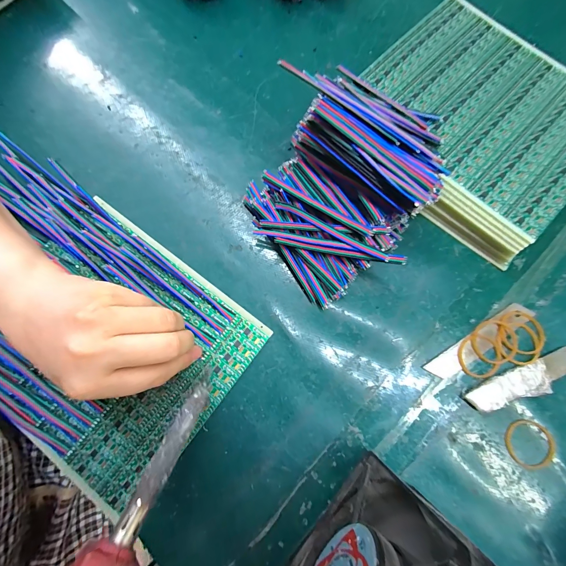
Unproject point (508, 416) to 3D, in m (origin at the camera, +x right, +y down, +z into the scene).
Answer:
(0.167, 0.099, 0.222)

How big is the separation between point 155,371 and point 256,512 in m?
0.120

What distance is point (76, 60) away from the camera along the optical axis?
29.5 centimetres

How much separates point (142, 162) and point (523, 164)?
1.066ft

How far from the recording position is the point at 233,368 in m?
0.228

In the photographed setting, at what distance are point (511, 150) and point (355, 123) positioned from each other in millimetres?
142

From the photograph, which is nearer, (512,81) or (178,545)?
(178,545)

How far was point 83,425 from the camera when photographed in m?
0.217

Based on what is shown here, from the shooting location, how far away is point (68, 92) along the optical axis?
0.952ft

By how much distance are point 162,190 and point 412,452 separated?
291 millimetres

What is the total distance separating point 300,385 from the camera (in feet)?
0.742

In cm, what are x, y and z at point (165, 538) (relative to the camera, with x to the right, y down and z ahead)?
(-7.9, 17.2, 20.1)

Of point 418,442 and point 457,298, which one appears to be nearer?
point 418,442

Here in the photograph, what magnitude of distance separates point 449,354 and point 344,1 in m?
0.374

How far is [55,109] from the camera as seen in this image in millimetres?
285

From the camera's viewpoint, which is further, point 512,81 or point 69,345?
point 512,81

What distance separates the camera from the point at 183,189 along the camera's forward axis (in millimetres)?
267

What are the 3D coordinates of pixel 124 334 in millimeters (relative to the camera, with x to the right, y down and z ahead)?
(-90, 29, 170)

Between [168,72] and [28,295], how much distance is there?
24.6cm

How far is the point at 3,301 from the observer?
179 mm

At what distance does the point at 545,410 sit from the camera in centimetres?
22.2

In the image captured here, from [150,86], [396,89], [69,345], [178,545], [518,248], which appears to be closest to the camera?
[69,345]

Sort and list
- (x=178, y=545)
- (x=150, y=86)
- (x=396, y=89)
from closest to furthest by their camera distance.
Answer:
(x=178, y=545) → (x=396, y=89) → (x=150, y=86)
